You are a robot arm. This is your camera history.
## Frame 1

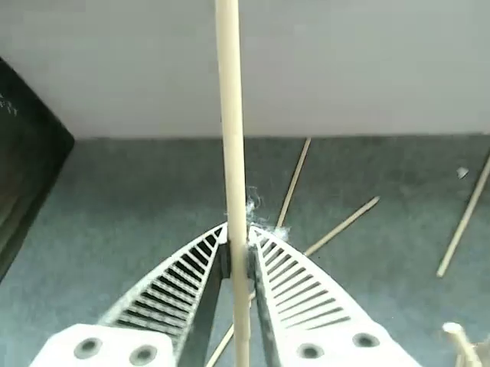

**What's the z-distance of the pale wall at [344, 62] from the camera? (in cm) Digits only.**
39.4

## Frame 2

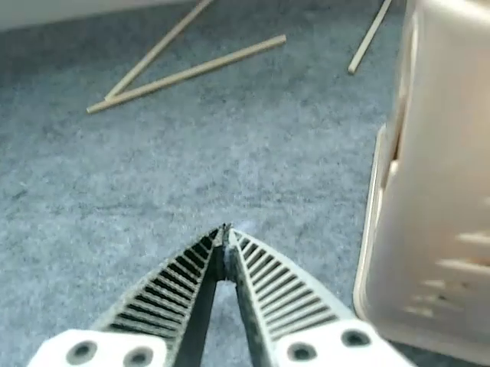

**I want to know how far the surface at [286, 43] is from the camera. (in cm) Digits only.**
29.4

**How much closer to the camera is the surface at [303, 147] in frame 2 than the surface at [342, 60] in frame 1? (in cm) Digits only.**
15.8

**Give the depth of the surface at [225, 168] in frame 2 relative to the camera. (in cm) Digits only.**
23.0

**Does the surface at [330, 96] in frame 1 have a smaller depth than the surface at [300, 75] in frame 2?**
no

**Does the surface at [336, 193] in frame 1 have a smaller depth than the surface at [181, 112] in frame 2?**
no

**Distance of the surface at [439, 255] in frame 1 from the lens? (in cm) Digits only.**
37.8

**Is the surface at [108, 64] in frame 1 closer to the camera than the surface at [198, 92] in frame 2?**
no

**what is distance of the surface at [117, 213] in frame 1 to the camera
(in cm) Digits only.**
47.8

